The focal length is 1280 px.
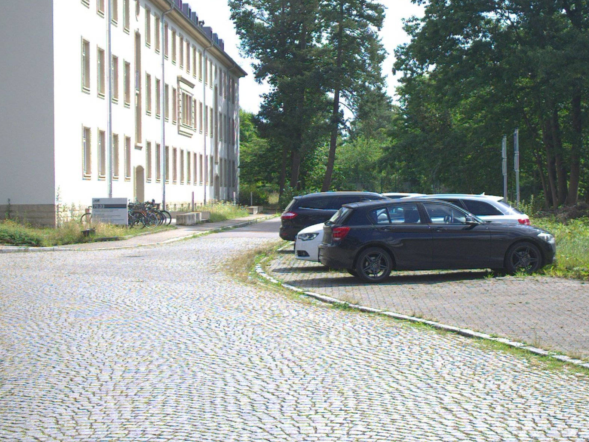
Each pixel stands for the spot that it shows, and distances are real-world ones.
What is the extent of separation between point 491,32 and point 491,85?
2675mm

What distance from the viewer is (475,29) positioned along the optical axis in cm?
6881

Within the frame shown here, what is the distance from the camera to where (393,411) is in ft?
29.3

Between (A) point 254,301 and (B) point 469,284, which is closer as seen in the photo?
(A) point 254,301

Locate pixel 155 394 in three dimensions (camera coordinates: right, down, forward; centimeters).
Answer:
(-105, 131, 972)

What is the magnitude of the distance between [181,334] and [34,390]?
13.2 ft

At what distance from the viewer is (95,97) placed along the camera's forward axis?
51992 millimetres

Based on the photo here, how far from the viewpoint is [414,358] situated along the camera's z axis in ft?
39.1

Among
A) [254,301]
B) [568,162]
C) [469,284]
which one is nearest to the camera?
[254,301]

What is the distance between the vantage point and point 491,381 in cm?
1058

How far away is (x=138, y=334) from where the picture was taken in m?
14.1

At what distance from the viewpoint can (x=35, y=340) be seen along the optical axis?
1380 centimetres

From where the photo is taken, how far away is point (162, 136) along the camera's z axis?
6824cm

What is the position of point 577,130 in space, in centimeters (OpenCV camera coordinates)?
(1513, -484, 6849)

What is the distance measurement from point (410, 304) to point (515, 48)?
4899 cm

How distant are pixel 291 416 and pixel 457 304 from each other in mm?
9805

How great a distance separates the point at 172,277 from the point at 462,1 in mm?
50535

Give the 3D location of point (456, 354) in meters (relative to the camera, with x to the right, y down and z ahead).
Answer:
(1.56, 1.27, 12.32)

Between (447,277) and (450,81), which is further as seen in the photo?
(450,81)

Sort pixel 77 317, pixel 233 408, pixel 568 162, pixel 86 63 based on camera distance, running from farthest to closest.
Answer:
pixel 568 162
pixel 86 63
pixel 77 317
pixel 233 408

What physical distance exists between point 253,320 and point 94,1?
3864 cm

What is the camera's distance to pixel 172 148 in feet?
233

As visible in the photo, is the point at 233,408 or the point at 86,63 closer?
the point at 233,408
